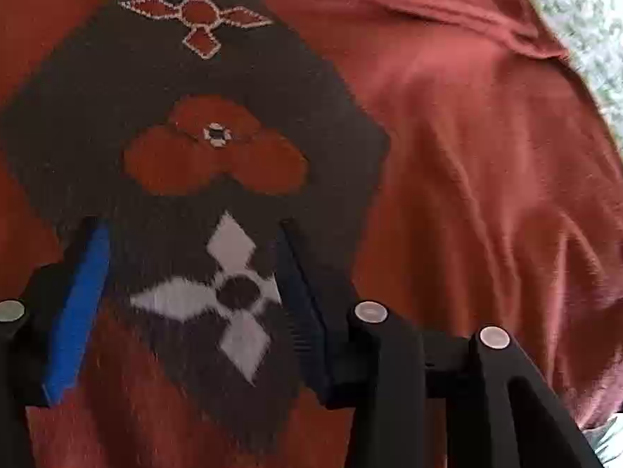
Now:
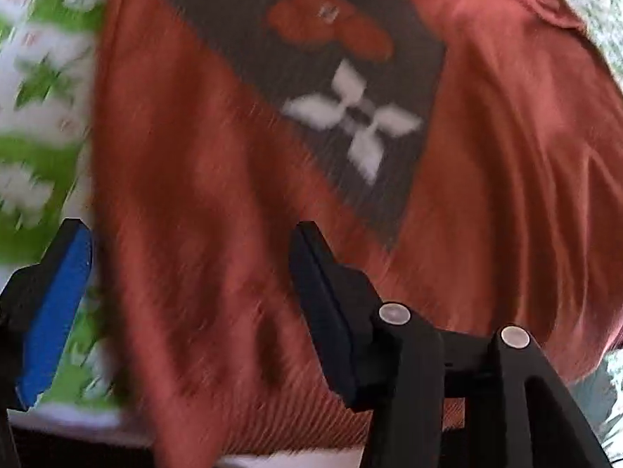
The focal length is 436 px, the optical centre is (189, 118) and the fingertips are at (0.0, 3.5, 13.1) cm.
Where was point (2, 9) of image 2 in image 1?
out of view
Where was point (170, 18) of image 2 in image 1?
[0, 176]
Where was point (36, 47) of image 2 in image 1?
out of view
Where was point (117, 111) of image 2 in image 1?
out of view
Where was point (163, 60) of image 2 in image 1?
out of view
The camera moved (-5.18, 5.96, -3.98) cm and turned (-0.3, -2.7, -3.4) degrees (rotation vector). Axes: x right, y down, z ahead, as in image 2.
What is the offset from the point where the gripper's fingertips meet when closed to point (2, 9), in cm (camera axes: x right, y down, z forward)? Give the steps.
Same point in image 1: out of view, so can't triangulate
Depth by eye ≈ 16.3 cm
Right of the camera ≈ -7.7 cm
Down from the camera ≈ -4.4 cm
Offset = (right, down, depth) - fingertips = (-7.7, -4.4, 16.3) - (0.0, 3.5, 13.1) = (-7.7, -7.9, 3.2) cm
If I closed now, would that point be between the fingertips? no
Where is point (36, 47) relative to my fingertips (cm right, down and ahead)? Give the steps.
Same point in image 1: out of view, so can't triangulate
Depth by eye ≈ 16.2 cm
Right of the camera ≈ -6.0 cm
Down from the camera ≈ -2.8 cm
Offset = (right, down, depth) - fingertips = (-6.0, -2.8, 16.2) - (0.0, 3.5, 13.1) = (-6.0, -6.3, 3.1) cm
If I closed now, would that point be between the fingertips? no
